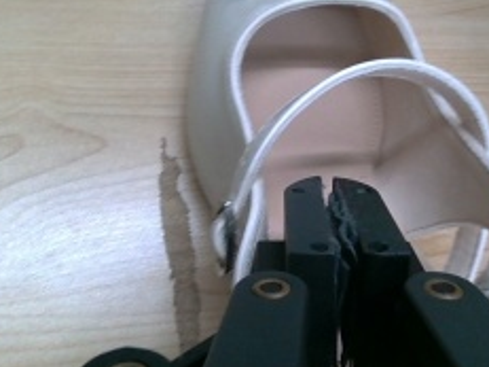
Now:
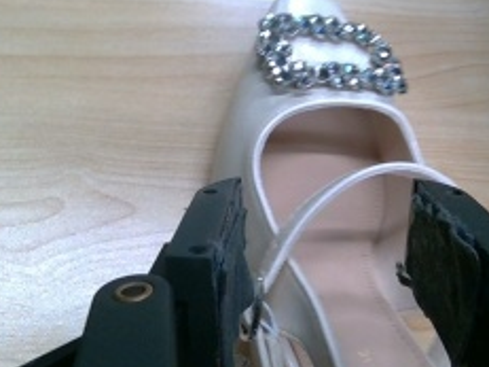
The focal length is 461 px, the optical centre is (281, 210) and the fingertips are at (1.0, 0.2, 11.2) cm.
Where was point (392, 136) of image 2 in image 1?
[390, 39]
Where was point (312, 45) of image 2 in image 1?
out of view
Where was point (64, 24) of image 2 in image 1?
out of view
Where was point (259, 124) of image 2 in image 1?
[236, 30]
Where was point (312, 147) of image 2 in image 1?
[300, 61]
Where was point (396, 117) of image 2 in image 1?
[394, 15]
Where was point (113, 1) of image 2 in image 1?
out of view
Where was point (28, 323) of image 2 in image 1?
out of view
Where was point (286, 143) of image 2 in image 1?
[271, 57]
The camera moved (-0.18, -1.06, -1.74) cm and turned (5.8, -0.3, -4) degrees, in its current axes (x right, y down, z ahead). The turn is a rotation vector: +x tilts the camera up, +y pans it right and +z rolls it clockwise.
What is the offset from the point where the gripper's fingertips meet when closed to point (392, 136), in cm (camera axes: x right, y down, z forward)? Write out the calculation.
In image 1: (390, 39)
Lens distortion: small
With the camera's turn undone = (390, 39) rotated by (-5.8, 0.3, 4) degrees = (399, 98)
Shift in y = 98 - 136 = -38 px
Pixels from centre = 98 - 210 = -112 px
Depth = (focal length * move down - pixels from centre * move ahead) / shift = (461 * (-1.06) - (-112) * (-1.74)) / (-38) = (-488.66 - 194.88) / (-38) = -683.54 / (-38) = 18.0 cm
Right of the camera = (x - centre x) * depth / focal length = (392 - 281) * 18.0 / 461 = 4.3 cm
Down from the camera = (y - centre y) * depth / focal length = (136 - 210) * 18.0 / 461 = -2.9 cm
Offset = (right, down, depth) - fingertips = (4.3, -2.9, 18.0) - (1.0, 0.2, 11.2) = (3.3, -3.1, 6.8) cm
Between the fingers? no
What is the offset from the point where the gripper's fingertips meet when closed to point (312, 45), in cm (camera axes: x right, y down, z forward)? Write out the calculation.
In image 1: out of view, so can't triangulate
Depth ≈ 17.6 cm
Right of the camera = (x - centre x) * depth / focal length = (312 - 281) * 17.6 / 461 = 1.2 cm
Down from the camera = (y - centre y) * depth / focal length = (45 - 210) * 17.6 / 461 = -6.3 cm
Offset = (right, down, depth) - fingertips = (1.2, -6.3, 17.6) - (1.0, 0.2, 11.2) = (0.2, -6.5, 6.4) cm
Between the fingers? no
